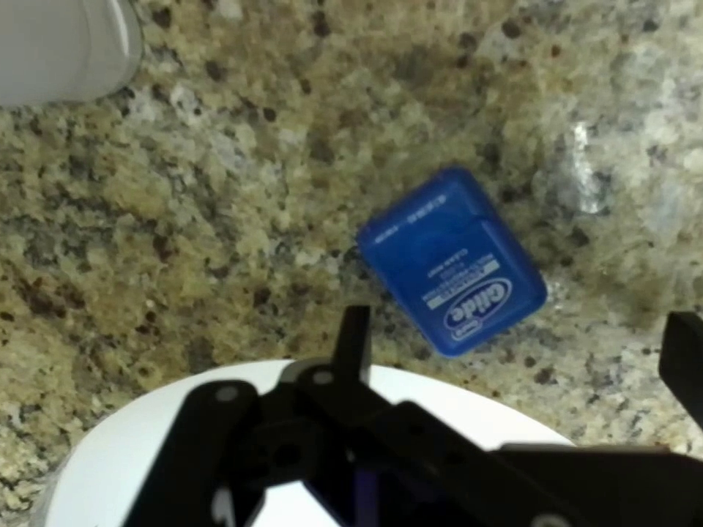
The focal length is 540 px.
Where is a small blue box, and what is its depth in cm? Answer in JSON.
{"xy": [443, 253], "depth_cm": 15.4}
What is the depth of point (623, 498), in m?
0.09
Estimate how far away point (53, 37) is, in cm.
12.6
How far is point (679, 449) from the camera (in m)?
0.19
